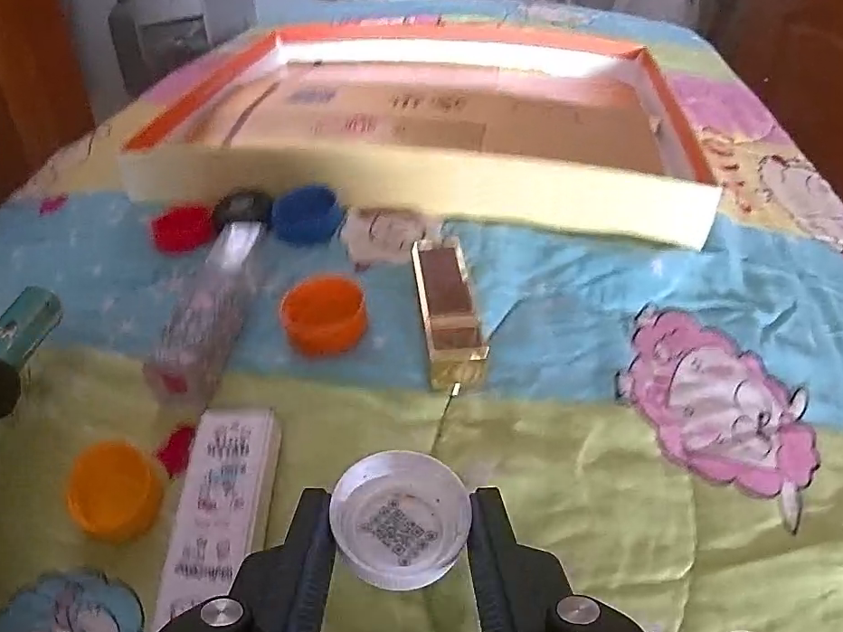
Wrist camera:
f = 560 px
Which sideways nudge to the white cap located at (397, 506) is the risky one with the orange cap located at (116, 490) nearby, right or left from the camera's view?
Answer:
Left
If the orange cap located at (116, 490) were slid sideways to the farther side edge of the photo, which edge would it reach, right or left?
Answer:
Right
